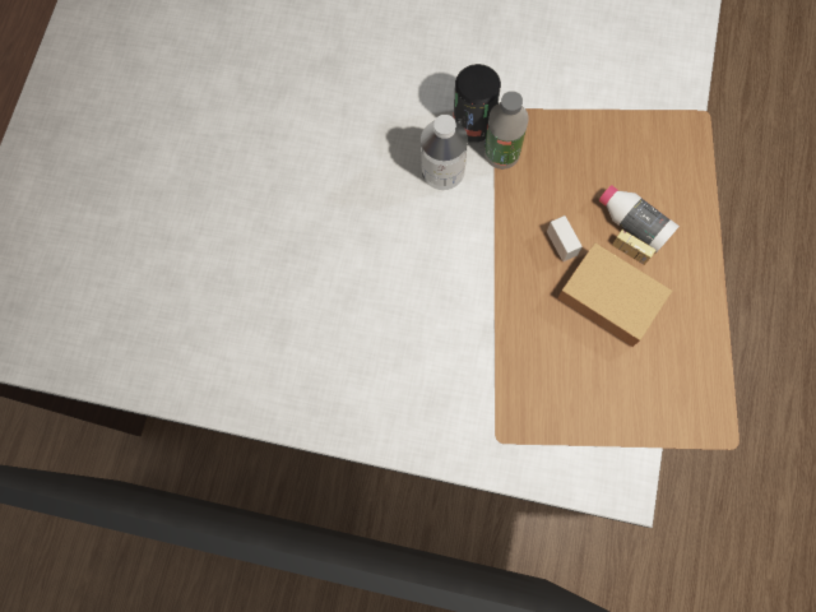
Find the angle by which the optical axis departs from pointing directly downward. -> around 16 deg
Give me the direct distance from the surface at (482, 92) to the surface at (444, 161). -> around 4.4 inches
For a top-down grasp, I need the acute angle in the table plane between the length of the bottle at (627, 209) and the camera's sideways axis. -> around 42 deg
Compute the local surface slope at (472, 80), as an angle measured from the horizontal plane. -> around 0 deg
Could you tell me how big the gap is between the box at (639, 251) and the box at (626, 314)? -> around 1.1 inches
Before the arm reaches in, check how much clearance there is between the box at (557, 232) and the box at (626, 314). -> around 0.5 inches
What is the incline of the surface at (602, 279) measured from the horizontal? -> around 0 deg
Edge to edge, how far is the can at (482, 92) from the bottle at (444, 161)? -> around 1.0 inches
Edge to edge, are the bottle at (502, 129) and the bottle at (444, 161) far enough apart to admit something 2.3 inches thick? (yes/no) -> no
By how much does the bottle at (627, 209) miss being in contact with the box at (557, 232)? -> around 2.5 inches
